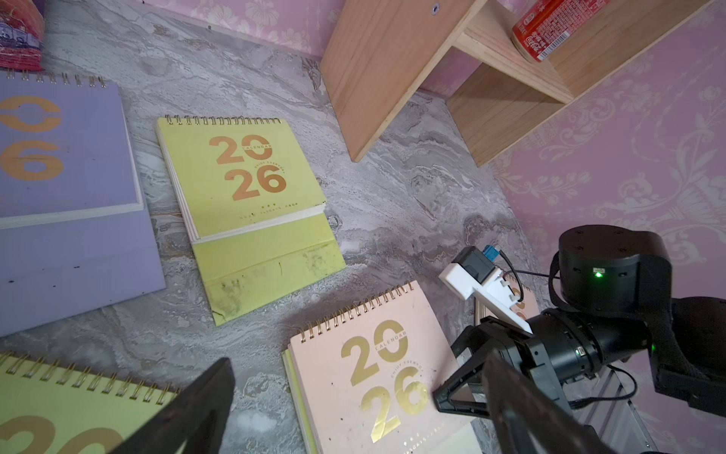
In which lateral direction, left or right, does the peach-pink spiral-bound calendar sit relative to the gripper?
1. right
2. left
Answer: 1
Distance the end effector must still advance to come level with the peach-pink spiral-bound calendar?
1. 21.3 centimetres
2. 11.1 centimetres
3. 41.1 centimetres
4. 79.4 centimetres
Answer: 2
